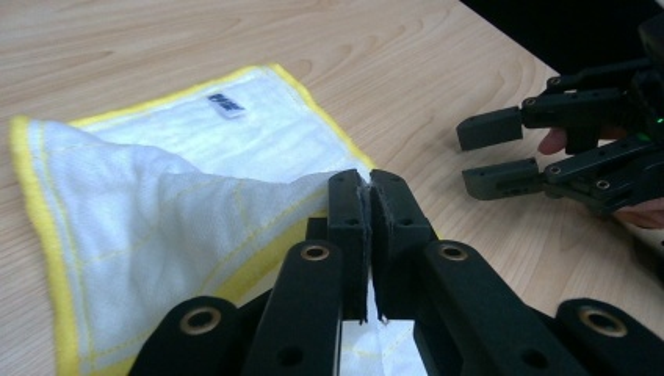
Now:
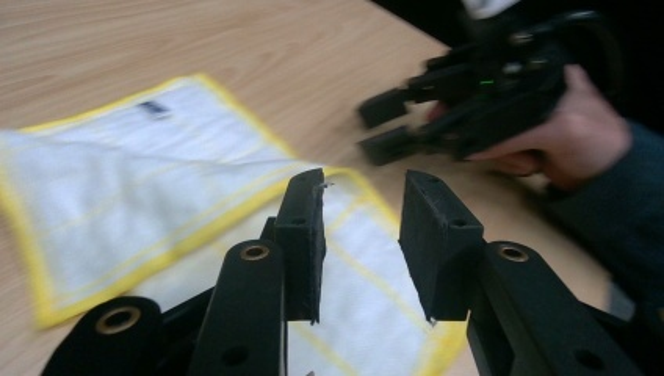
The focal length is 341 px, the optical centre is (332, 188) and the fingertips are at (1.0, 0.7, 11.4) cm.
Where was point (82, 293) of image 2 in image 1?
[119, 352]
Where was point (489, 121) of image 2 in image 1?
[657, 174]
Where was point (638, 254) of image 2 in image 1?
out of view
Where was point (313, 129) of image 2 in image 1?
[401, 144]
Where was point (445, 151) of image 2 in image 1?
[579, 197]
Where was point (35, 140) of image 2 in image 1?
[90, 134]
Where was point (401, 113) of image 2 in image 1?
[512, 138]
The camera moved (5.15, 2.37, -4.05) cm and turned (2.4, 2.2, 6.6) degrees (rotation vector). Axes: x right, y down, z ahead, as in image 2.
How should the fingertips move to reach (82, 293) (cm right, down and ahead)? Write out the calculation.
Same point in image 1: (119, 352)
Lens distortion: small
Corrected for the turn = (119, 352) rotated by (-2.4, -2.2, -6.6) degrees = (117, 400)
Shift in y = 400 - 293 = 107 px
Pixels from centre = 400 - 188 = 212 px
Depth = (focal length * move down - pixels from centre * move ahead) / shift = (341 * 2.37 - 212 * (-4.05)) / 107 = (808.17 - (-858.6)) / 107 = 1666.77 / 107 = 15.6 cm
Right of the camera: about -11.6 cm
Down from the camera: about 4.9 cm
From the fingertips = (right, down, depth) - fingertips = (-11.6, 4.9, 15.6) - (1.0, 0.7, 11.4) = (-12.6, 4.2, 4.2) cm
Between the fingers? no
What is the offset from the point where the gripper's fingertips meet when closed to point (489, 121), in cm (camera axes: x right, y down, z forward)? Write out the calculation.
Same point in image 1: (657, 174)
Lens distortion: small
Corrected for the turn = (657, 174) rotated by (-2.4, -2.2, -6.6) degrees = (629, 153)
Shift in x = 629 - 489 = 140 px
Pixels from centre = 629 - 332 = 297 px
Depth = (focal length * move right - pixels from centre * move ahead) / shift = (341 * 5.15 - 297 * (-4.05)) / 140 = (1756.15 - (-1202.85)) / 140 = 2959 / 140 = 21.1 cm
Right of the camera = (x - centre x) * depth / focal length = (489 - 332) * 21.1 / 341 = 9.7 cm
Down from the camera = (y - centre y) * depth / focal length = (121 - 188) * 21.1 / 341 = -4.1 cm
From the fingertips = (right, down, depth) - fingertips = (9.7, -4.1, 21.1) - (1.0, 0.7, 11.4) = (8.7, -4.8, 9.7) cm
Between the fingers? no
